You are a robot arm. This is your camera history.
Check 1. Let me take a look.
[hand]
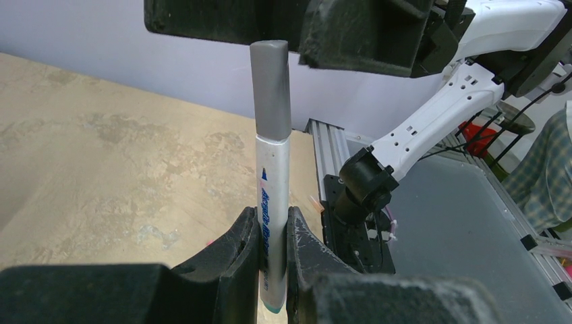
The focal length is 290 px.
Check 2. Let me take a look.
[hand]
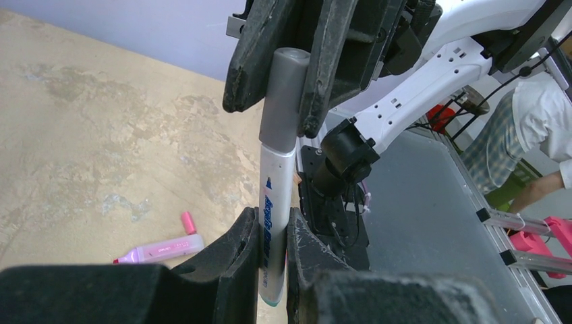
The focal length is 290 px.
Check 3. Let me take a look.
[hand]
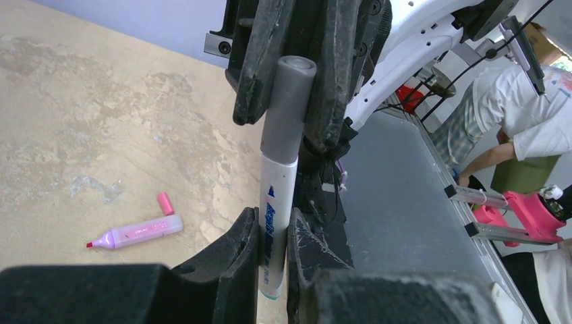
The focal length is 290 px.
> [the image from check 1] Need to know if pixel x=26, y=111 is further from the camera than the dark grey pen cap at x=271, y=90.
yes
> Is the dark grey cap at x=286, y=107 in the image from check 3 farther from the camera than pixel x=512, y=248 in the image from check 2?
no
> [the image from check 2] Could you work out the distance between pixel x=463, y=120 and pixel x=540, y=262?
about 76.6 inches
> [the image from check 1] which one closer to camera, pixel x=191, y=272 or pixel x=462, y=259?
pixel x=191, y=272
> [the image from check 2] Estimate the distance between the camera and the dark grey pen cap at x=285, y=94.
about 3.2 inches
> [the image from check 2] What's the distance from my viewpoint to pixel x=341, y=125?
about 17.9 inches
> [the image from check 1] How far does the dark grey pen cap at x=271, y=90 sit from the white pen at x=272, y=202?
about 1.6 inches
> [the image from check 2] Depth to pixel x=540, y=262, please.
about 27.5 inches
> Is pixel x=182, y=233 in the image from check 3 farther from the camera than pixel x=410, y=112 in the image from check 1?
no
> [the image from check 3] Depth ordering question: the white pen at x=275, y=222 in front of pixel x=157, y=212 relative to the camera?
yes
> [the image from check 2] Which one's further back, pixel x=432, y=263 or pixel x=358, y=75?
pixel x=432, y=263
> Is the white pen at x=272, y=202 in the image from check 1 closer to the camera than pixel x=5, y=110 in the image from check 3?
yes
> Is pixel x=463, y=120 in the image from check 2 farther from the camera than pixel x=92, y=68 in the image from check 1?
yes
